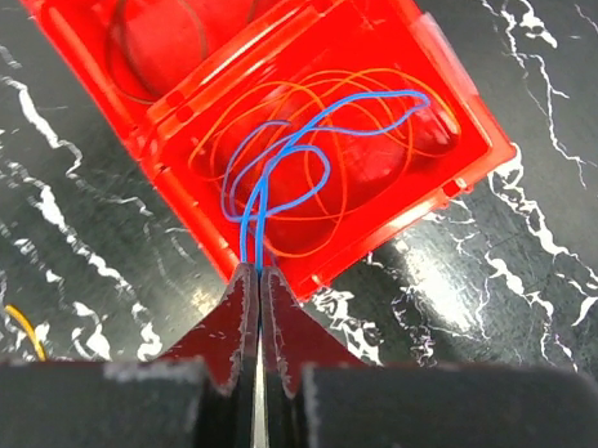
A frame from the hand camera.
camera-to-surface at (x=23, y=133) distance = 356 mm
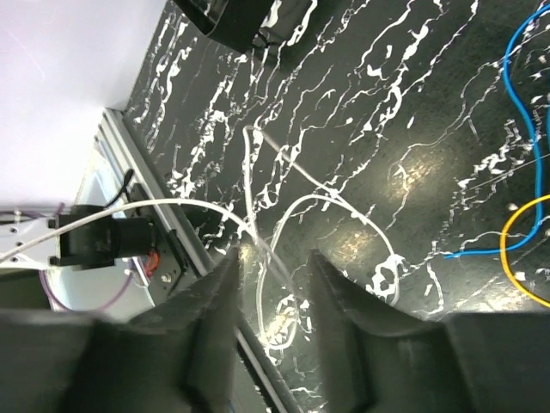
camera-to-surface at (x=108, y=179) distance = 664 mm
